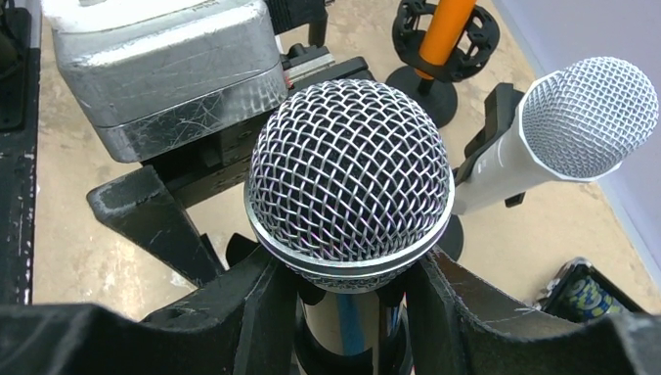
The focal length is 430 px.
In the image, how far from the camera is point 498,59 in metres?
0.66

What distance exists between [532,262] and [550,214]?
0.253ft

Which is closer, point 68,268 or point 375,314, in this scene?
point 375,314

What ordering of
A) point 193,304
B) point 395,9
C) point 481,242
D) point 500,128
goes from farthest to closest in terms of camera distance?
point 395,9, point 481,242, point 500,128, point 193,304

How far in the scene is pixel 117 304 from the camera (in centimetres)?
45.0

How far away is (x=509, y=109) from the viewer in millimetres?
277

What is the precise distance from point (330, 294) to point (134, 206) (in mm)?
71

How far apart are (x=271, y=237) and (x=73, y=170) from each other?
50.3cm

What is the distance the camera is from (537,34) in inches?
26.78

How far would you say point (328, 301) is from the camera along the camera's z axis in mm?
121

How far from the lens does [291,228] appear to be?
9.5 cm

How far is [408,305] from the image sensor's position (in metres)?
0.09

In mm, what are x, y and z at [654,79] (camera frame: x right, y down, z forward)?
(405, -134, 501)

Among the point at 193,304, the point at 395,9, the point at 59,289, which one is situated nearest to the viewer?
the point at 193,304

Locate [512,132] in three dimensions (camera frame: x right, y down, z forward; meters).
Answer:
(0.090, -0.027, 0.205)

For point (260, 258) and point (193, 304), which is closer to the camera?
point (193, 304)

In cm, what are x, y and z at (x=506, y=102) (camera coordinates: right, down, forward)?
(11.9, -5.7, 27.9)

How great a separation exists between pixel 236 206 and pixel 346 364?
0.39m

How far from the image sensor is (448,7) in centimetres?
39.2

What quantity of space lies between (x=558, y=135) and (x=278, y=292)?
0.13m

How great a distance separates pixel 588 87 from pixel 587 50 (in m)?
0.54

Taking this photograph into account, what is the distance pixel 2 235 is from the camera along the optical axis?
46.7 cm
